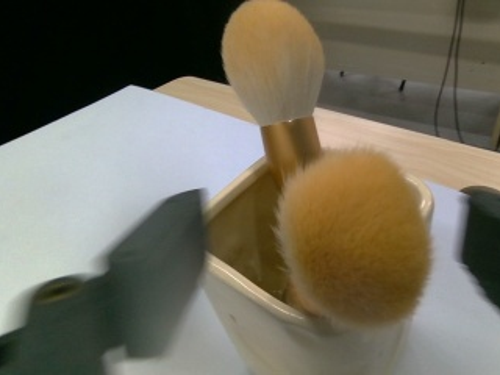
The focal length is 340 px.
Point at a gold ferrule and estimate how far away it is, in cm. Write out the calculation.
Location: (289, 138)
Opposite edges: (266, 157), (319, 143)
Size in pixels = √((319 - 266)² + (157 - 143)²) = 55 px
Actual size ≈ 2.4 cm
Depth = focal length · actual size / size in pixels = 340 · 2.4 / 55 = 14.8 cm
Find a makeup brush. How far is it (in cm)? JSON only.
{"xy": [272, 44], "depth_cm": 13.1}
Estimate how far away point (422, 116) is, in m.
1.611
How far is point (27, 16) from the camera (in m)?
0.789
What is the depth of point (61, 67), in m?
0.868
